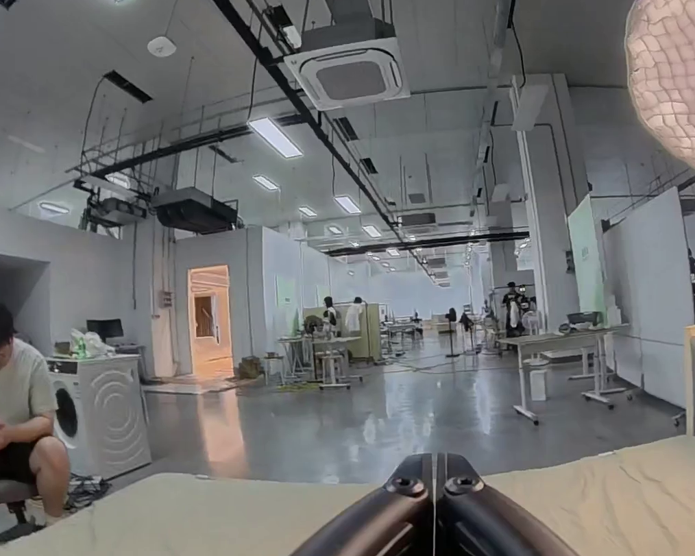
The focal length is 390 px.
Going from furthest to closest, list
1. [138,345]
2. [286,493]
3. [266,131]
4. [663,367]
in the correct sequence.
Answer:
1. [138,345]
2. [266,131]
3. [663,367]
4. [286,493]

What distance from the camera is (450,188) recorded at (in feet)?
26.13

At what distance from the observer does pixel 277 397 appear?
539.3 centimetres

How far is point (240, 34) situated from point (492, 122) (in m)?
5.37

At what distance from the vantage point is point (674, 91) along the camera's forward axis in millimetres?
832

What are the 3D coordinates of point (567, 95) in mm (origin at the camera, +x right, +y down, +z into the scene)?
(3802, -3387, 5774)

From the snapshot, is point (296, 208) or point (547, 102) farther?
point (296, 208)

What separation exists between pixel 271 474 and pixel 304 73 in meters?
3.36

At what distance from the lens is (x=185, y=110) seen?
6715 mm

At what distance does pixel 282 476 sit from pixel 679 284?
325.5 centimetres

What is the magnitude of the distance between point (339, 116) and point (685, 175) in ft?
24.97

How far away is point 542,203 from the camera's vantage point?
579.5 cm

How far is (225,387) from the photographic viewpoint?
6.29 meters

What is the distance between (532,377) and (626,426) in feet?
4.52

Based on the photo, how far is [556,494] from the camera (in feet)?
2.71

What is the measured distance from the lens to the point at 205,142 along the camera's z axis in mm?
5470

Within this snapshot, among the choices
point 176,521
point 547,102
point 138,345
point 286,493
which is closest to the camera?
point 176,521

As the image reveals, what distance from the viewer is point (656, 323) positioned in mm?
2601

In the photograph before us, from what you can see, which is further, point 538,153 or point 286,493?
point 538,153

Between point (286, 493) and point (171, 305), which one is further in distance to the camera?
point (171, 305)

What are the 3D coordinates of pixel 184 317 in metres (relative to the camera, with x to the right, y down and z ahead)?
(-3.357, 0.765, 7.650)

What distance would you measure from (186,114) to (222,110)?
2.479ft

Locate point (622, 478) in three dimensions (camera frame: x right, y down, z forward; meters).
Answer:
(0.730, 0.567, 0.792)
